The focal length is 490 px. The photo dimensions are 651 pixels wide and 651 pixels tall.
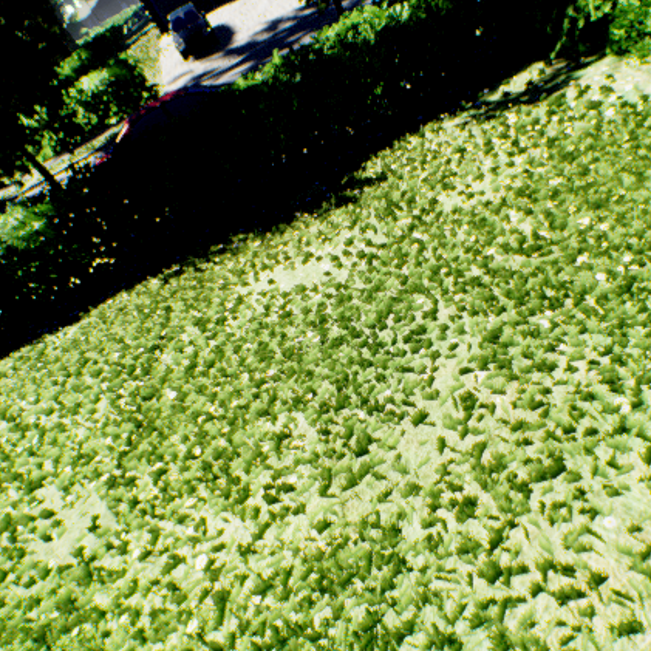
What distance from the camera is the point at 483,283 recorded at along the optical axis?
3.83 meters

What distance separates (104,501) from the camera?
4.14 metres

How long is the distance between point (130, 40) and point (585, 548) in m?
75.4

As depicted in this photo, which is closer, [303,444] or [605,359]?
[605,359]

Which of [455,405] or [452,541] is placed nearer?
[452,541]

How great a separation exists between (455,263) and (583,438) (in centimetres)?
238

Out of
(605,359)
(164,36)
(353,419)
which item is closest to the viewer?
(605,359)

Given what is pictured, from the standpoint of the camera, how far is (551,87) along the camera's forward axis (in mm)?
6825

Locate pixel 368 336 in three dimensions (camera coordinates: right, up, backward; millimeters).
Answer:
(389, -98, -4169)

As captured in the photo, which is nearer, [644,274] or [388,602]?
[388,602]

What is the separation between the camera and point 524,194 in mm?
4725

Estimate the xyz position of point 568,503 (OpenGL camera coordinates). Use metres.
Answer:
(1.08, -0.79, -2.06)

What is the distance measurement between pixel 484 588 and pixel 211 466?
91.6 inches

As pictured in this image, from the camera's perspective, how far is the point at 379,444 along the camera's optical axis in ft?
10.1

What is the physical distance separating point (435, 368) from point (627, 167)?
8.82 feet

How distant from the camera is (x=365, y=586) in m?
2.26

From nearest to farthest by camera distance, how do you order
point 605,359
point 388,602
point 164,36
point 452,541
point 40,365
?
point 388,602 → point 452,541 → point 605,359 → point 40,365 → point 164,36

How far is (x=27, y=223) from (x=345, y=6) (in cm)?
1609

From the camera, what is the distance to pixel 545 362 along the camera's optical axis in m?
2.91

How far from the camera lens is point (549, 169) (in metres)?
4.90

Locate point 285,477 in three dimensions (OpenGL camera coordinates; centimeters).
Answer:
(-25, -101, -329)

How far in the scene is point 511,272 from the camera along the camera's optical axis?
380cm

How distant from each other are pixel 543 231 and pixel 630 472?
102 inches
